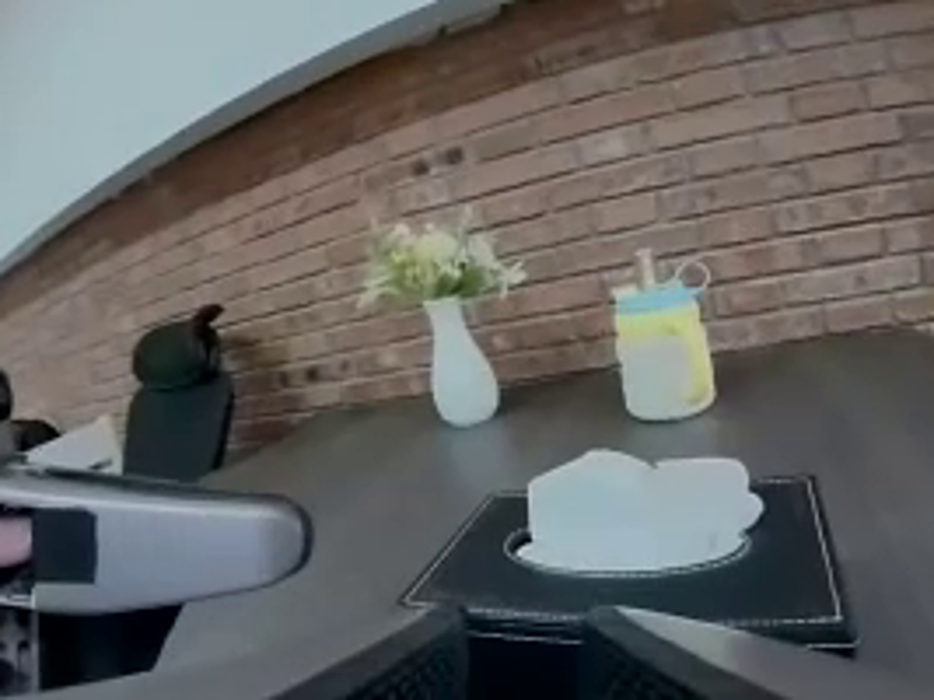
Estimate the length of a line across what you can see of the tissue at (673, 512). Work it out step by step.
Actual span ≈ 12.1 cm
Opposite edges: (529, 512), (760, 512)
Span in the image = 760 - 529 = 231 px
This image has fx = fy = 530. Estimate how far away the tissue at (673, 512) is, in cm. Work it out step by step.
Distance from the camera = focal length × actual span / span in the image = 530 × 12.1 / 231 = 27.8 cm
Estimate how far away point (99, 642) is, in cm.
13.1
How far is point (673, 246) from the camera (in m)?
0.862
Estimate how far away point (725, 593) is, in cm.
20.8
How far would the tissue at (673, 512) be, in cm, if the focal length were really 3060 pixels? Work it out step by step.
Distance from the camera = focal length × actual span / span in the image = 3060 × 12.1 / 231 = 160.3 cm
